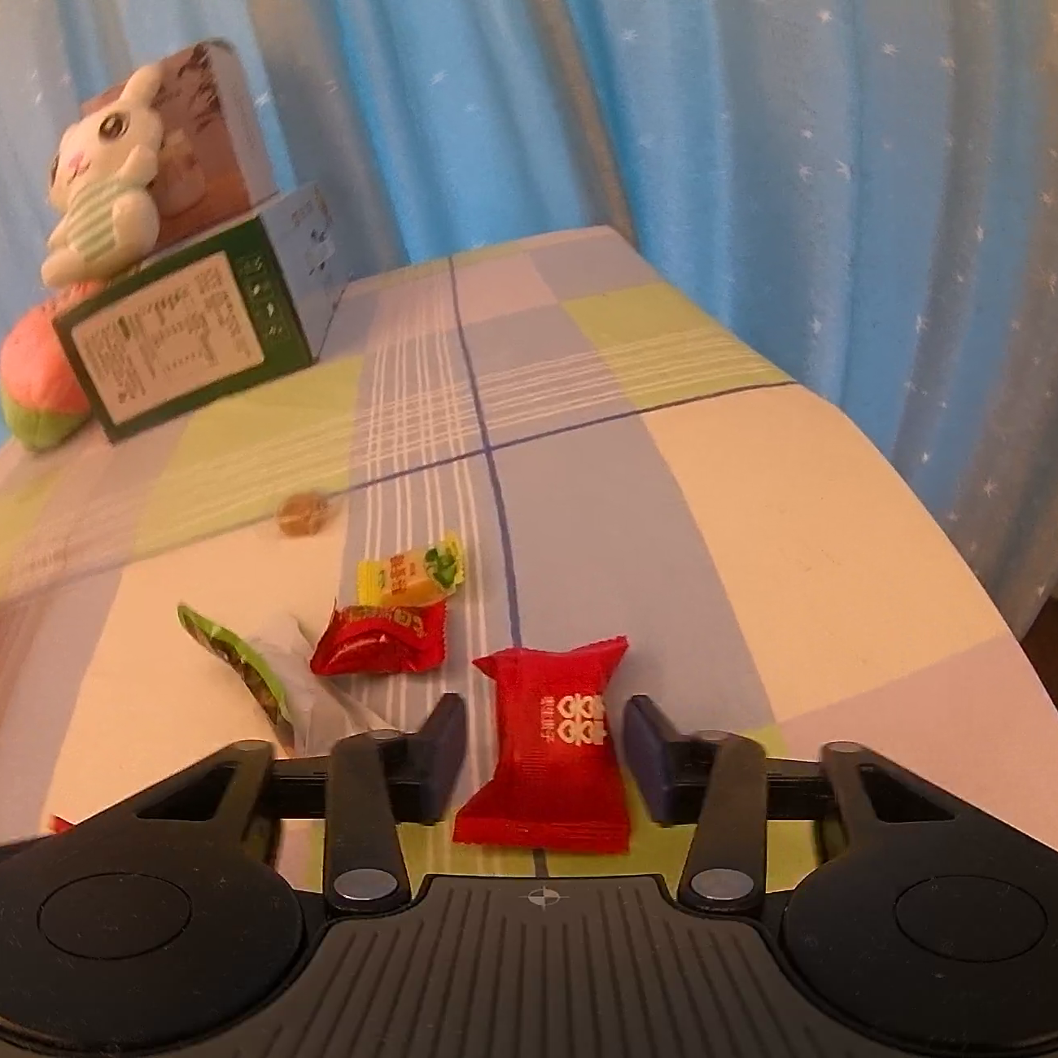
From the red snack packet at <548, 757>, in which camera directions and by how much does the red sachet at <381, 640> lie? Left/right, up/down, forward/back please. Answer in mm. 57 millimetres to the left, 26 millimetres up and 47 millimetres forward
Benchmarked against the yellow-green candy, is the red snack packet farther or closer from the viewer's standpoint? closer
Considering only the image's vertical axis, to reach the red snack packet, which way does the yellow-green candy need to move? down
